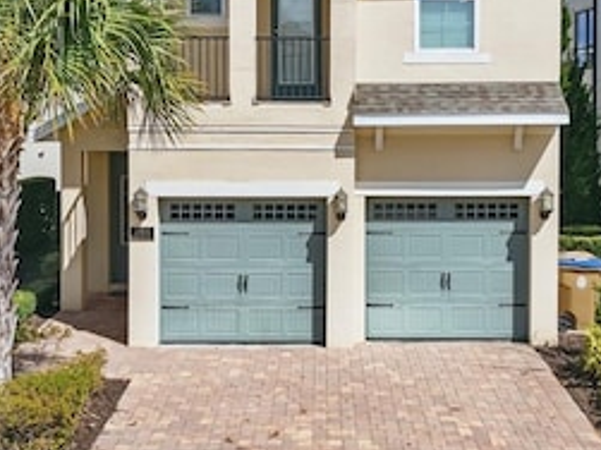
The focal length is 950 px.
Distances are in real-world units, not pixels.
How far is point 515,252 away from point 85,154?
7.41 m

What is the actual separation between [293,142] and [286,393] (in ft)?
13.6

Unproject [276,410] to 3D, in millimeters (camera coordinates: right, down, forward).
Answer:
(-292, 2294, 11994)

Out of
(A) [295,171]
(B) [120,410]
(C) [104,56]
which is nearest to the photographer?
(C) [104,56]

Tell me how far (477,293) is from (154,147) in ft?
18.6

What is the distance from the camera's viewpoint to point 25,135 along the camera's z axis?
1073cm

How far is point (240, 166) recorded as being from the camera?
48.8ft

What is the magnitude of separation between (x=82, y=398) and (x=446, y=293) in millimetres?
6763

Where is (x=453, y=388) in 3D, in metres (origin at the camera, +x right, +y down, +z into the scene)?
(2.06, 2.19, 12.86)

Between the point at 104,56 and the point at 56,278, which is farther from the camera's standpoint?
the point at 56,278

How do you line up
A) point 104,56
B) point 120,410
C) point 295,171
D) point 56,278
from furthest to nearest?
point 56,278 → point 295,171 → point 120,410 → point 104,56

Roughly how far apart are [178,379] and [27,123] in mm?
4412

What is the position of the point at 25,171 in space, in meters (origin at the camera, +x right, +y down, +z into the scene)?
(-8.19, -1.63, 28.48)

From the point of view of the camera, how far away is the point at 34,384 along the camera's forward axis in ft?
34.2

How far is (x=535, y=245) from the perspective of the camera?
49.8ft

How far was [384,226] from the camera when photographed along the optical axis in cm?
1537

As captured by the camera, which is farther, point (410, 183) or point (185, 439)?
point (410, 183)

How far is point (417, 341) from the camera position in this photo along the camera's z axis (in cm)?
1541

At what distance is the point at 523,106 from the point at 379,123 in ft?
7.40

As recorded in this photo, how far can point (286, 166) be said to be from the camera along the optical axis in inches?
585

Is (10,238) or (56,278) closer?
(10,238)

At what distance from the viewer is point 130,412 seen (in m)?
11.8

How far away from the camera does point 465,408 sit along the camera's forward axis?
476 inches
